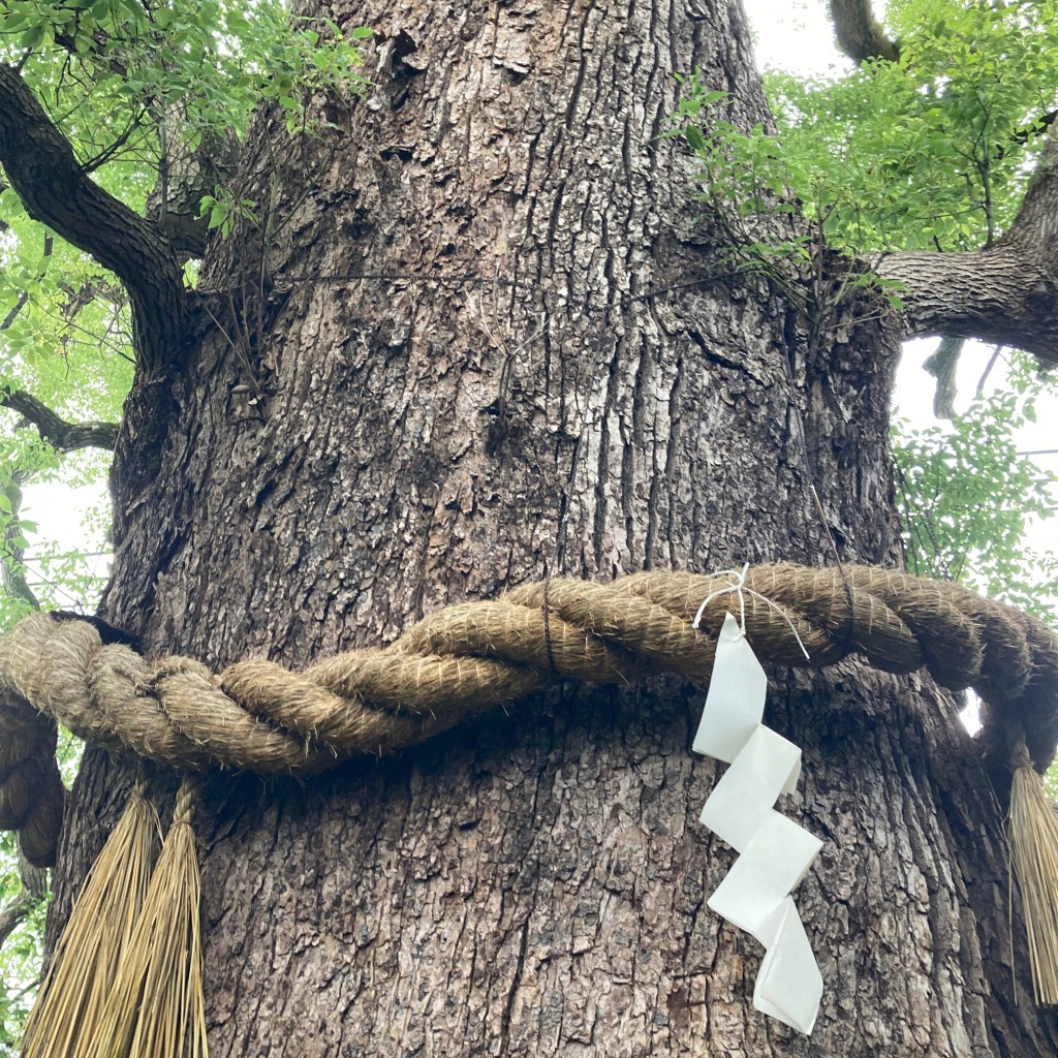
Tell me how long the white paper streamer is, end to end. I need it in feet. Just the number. 1.4
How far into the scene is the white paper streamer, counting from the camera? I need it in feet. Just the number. 4.8
